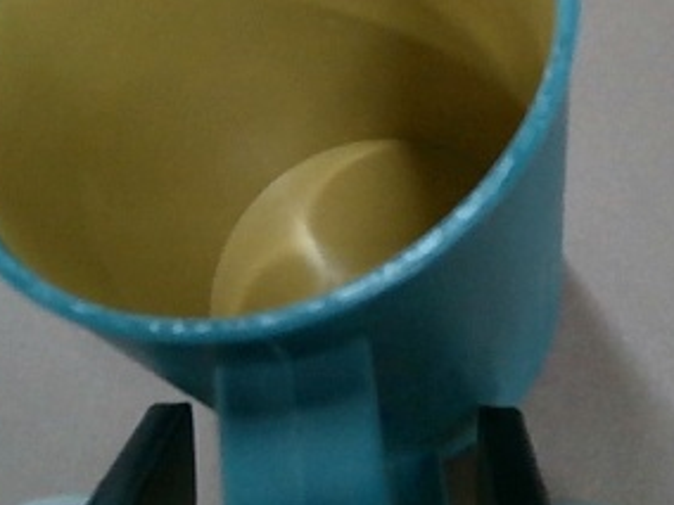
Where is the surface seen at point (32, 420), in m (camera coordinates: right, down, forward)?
(-0.065, 0.035, 0.206)

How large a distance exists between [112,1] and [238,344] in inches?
2.64

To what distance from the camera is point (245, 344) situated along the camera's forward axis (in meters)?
0.09

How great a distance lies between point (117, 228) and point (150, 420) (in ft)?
0.12

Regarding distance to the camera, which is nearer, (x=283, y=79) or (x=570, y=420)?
(x=283, y=79)

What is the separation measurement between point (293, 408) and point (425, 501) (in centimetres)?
5.7

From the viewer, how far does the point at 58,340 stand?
0.21 metres

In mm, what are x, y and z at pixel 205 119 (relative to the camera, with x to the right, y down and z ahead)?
(-22, -22, 154)

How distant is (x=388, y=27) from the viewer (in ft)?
0.49

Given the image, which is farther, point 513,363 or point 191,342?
point 513,363

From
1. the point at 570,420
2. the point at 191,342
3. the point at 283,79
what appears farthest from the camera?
the point at 570,420

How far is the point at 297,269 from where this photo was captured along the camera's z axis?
0.18 meters

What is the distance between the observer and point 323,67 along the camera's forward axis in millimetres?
159

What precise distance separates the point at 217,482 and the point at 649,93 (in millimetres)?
127

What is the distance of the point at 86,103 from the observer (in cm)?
13.2

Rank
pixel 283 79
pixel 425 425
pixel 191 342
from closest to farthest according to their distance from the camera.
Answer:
pixel 191 342
pixel 425 425
pixel 283 79

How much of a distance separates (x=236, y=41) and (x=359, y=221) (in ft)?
0.17

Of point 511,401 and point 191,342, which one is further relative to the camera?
point 511,401

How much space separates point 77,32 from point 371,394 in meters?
0.07

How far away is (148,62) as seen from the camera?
139 mm

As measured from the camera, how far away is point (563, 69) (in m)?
0.10

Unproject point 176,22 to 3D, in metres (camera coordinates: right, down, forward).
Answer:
(-0.025, -0.036, 0.140)

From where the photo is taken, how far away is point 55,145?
5.01 inches
